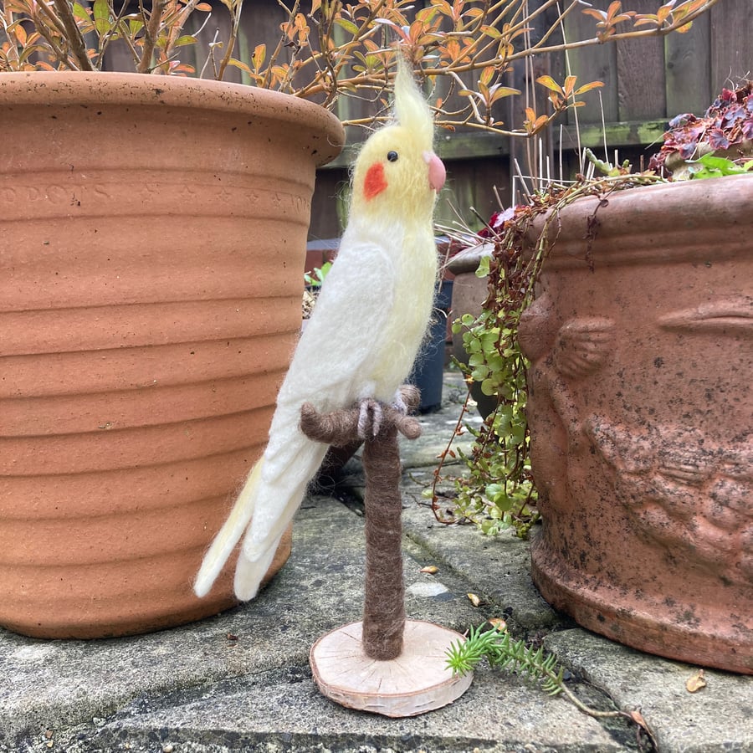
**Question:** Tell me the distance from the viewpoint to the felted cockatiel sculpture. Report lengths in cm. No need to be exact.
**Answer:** 56 cm

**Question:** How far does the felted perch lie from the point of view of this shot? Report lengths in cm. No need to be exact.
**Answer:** 58 cm

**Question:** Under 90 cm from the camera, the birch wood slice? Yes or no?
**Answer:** yes

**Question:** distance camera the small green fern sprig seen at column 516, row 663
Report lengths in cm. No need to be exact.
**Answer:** 59 cm

